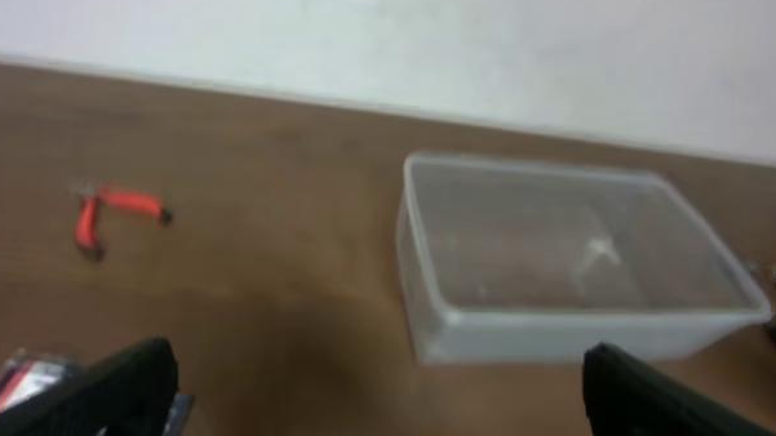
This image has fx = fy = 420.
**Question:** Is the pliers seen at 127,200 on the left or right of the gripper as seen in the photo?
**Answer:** Left, judging by the image.

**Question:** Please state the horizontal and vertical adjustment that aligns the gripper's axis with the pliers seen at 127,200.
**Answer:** It's 263 mm left and 104 mm down in the gripper's frame.

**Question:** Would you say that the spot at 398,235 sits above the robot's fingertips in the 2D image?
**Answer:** Yes.

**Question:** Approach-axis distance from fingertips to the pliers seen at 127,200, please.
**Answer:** The pliers seen at 127,200 are 321 mm ahead.

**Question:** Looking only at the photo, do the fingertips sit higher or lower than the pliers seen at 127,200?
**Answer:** In the photo, the fingertips appear lower than the pliers seen at 127,200.

